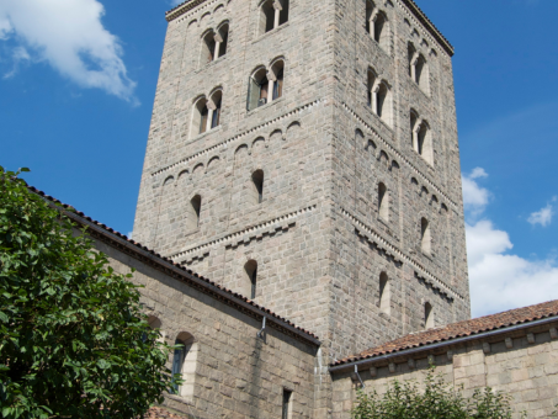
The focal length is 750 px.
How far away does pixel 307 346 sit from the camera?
20988 millimetres

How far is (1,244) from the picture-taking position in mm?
8864

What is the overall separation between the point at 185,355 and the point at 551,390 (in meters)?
8.59

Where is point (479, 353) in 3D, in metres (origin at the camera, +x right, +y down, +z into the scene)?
(5.04, 3.60, 18.60)

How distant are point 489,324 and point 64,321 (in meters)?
13.8

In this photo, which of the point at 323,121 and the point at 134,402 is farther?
the point at 323,121

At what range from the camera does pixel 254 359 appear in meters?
19.3

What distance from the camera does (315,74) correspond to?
25.8m

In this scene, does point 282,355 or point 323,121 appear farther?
point 323,121

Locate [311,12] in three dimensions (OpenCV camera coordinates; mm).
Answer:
(1196, -7314, 27699)

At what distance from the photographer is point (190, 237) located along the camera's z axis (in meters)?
25.7

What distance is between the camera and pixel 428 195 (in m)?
28.4

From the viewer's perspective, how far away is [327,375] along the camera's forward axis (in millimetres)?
20853

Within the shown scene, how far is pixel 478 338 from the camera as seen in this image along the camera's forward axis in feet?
61.0

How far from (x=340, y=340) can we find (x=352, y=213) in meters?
4.29

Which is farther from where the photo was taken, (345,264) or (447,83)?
(447,83)

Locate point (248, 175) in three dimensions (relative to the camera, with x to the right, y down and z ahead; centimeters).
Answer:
(-105, -116, 2554)

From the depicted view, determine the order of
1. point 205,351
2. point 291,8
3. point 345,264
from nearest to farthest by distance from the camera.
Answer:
1. point 205,351
2. point 345,264
3. point 291,8

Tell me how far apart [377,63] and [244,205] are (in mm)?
8307

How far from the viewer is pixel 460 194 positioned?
3048 centimetres

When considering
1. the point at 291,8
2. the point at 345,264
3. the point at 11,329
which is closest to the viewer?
the point at 11,329

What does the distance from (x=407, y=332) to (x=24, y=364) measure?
17.2 metres

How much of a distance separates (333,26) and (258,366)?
42.8ft
